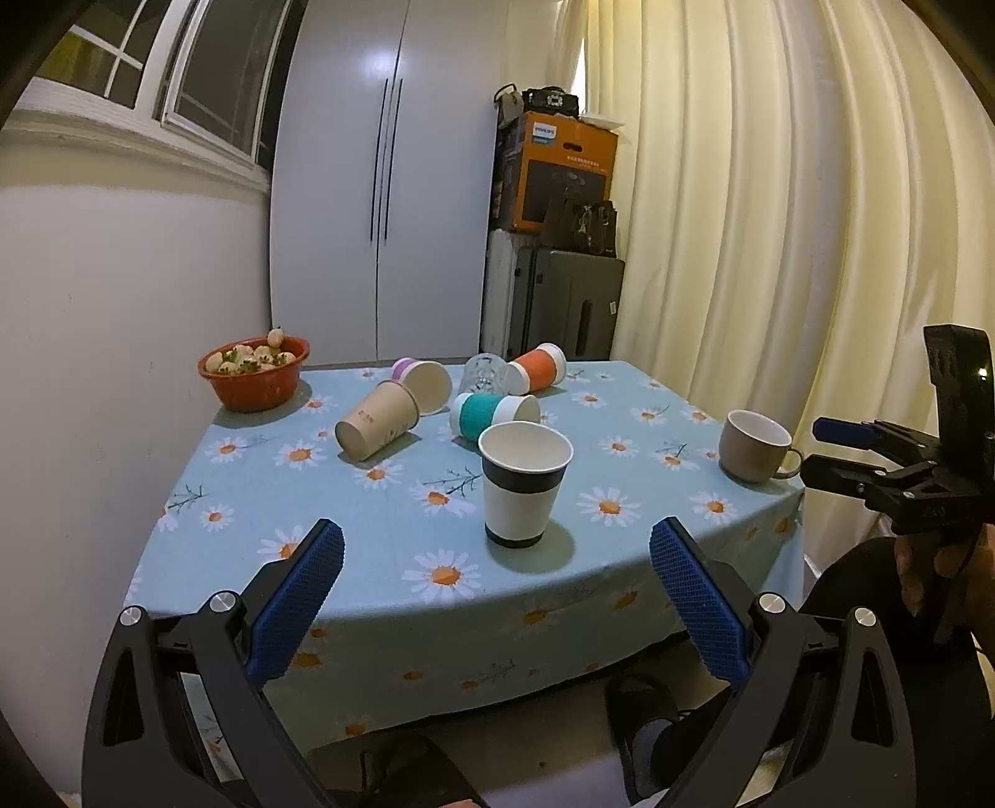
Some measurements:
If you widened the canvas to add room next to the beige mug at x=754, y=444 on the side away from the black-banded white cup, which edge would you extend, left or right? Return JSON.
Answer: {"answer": "right"}
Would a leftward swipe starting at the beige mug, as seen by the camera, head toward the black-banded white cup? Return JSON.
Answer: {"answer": "yes"}
